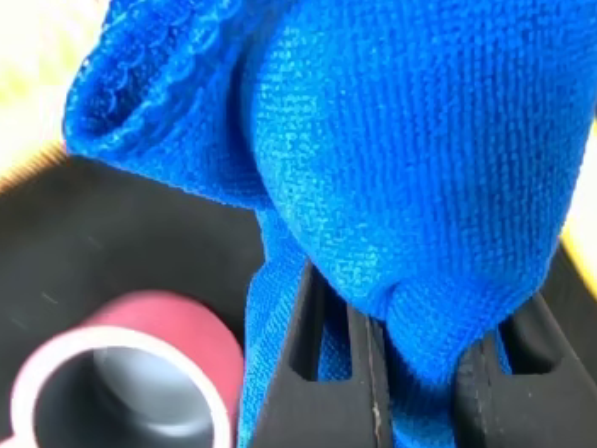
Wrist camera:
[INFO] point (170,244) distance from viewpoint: 27.3 cm.
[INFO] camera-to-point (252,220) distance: 26.6 cm.
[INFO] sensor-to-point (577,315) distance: 25.7 cm.
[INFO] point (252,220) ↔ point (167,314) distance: 5.8 cm.
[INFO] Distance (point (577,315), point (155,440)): 22.4 cm.
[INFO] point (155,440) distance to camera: 29.4 cm.
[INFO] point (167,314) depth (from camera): 25.9 cm.
